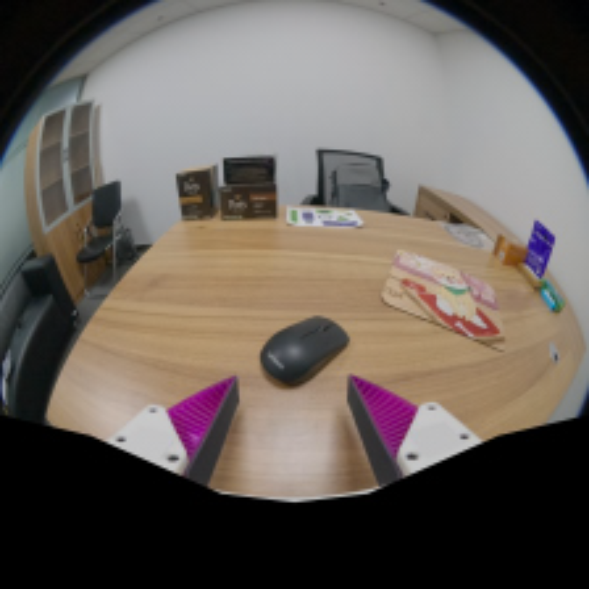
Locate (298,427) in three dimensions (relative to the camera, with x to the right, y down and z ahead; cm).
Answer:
(0.3, 12.7, 19.3)

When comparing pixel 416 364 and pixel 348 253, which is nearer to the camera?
pixel 416 364

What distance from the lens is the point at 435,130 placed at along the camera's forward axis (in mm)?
1206

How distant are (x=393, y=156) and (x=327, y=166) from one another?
693mm

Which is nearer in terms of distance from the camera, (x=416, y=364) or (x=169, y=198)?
(x=416, y=364)

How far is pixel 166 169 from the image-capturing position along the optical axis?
4.951ft

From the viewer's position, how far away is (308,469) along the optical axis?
159mm

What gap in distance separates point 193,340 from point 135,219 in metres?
2.21

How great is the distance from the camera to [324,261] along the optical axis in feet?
1.38

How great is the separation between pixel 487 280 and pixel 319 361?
18.92 inches

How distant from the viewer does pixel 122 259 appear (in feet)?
5.80

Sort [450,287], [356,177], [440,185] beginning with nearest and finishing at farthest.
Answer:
1. [450,287]
2. [356,177]
3. [440,185]

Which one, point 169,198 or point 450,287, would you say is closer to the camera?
point 450,287

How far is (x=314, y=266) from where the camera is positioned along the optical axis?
407 mm

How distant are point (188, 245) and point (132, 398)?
358 mm

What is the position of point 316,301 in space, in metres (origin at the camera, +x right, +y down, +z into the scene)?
(0.032, 0.011, 0.336)

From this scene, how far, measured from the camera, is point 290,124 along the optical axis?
133.8 cm

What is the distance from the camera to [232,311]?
1.027 ft

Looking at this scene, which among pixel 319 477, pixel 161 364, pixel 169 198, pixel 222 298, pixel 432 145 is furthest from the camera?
pixel 169 198

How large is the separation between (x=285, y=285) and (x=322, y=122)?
5.141 ft

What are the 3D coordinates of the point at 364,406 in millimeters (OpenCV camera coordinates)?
(38, 63, 113)

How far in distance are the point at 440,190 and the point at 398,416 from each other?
1.68 m

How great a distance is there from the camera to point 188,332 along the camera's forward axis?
279mm
